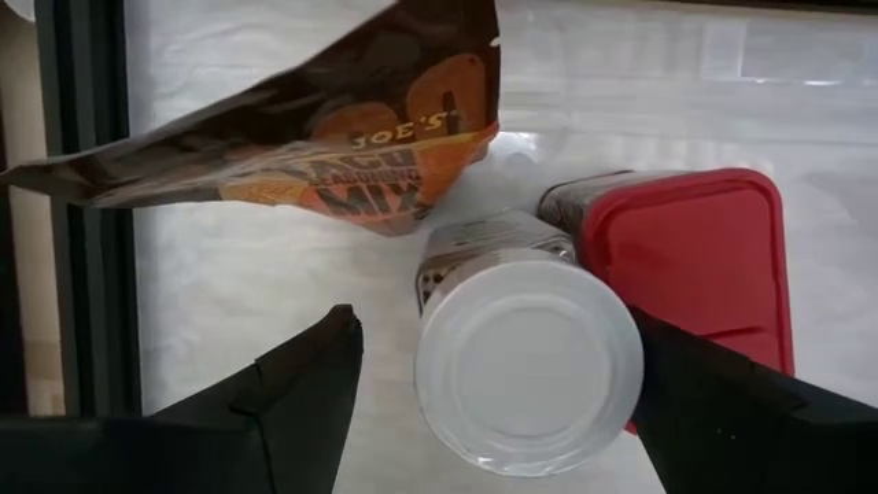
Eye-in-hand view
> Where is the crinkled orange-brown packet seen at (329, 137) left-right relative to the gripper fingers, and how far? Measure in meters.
0.031 meters to the left
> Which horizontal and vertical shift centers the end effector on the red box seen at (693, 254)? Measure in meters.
0.051 meters to the right, 0.018 meters up
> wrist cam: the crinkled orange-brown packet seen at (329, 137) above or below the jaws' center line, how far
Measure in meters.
0.047 meters up
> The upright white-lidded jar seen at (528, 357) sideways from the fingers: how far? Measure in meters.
0.006 meters to the right
